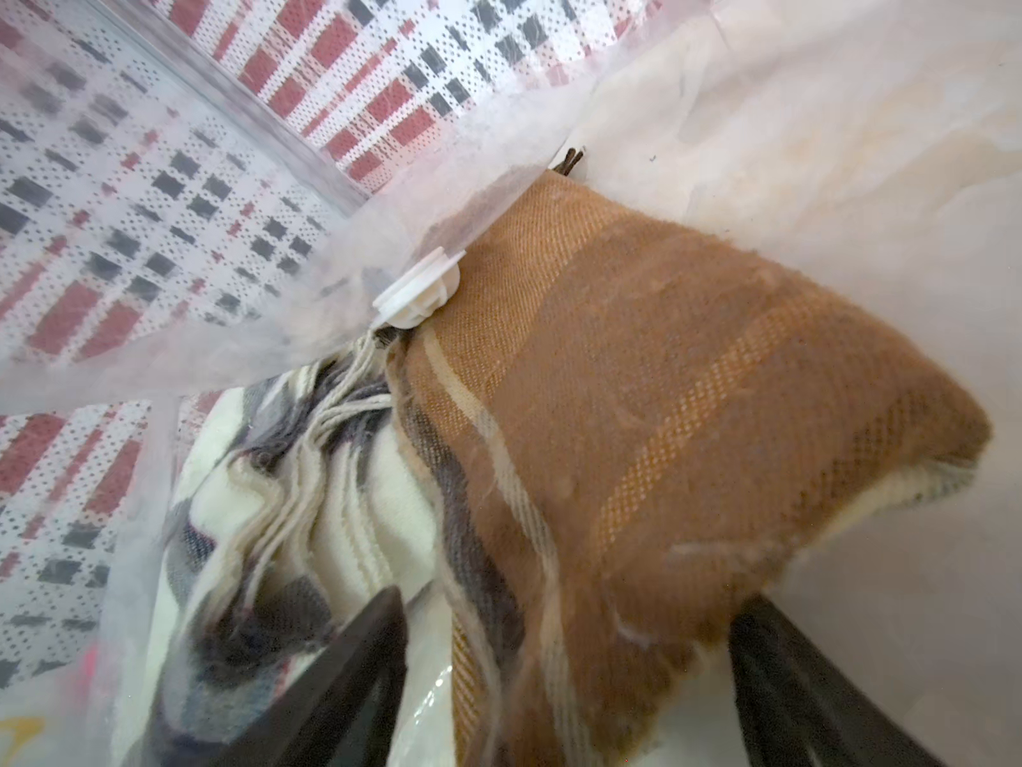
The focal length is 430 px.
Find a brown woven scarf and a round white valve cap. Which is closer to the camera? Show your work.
Brown woven scarf: at (656, 408), depth ≈ 10.5 cm
Round white valve cap: at (418, 294), depth ≈ 18.7 cm
Comparison: 10.5 < 18.7
Closer: brown woven scarf
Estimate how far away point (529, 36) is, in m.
0.410
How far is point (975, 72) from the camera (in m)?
0.161
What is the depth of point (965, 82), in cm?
16.1
